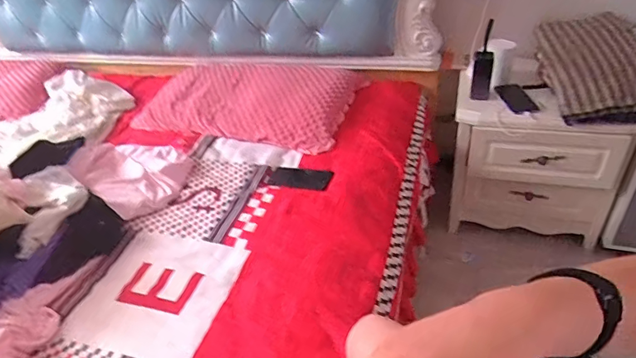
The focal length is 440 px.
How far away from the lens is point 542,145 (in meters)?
1.170

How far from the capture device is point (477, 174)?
4.304ft

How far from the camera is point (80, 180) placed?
1144 millimetres

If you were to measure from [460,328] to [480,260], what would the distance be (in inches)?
49.84

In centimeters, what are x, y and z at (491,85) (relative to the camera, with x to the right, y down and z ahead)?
(50.8, -27.3, 127.8)

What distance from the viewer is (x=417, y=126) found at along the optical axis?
1.298 meters

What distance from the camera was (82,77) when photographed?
65.81 inches

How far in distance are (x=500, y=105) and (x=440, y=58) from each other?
0.261 m

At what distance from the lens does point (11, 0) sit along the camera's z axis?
5.756 ft

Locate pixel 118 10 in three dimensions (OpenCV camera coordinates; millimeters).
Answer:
(-758, -639, 1660)

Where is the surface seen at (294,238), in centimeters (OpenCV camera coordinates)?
(-5.2, 13.1, 95.4)

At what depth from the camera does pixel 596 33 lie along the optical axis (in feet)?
3.558

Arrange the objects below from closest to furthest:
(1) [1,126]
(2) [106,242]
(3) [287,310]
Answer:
(3) [287,310] → (2) [106,242] → (1) [1,126]

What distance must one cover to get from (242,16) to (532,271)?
1.285m

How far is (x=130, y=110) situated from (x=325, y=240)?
101.1 cm

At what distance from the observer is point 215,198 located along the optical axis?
1131 mm

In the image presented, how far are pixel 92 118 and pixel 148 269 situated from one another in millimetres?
736

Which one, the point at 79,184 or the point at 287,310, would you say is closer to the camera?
the point at 287,310

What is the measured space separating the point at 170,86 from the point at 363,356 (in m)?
1.170

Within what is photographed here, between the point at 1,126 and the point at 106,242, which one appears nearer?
the point at 106,242

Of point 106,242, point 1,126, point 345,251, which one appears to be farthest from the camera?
point 1,126

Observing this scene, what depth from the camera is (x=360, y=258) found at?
3.015 feet

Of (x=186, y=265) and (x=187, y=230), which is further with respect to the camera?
(x=187, y=230)
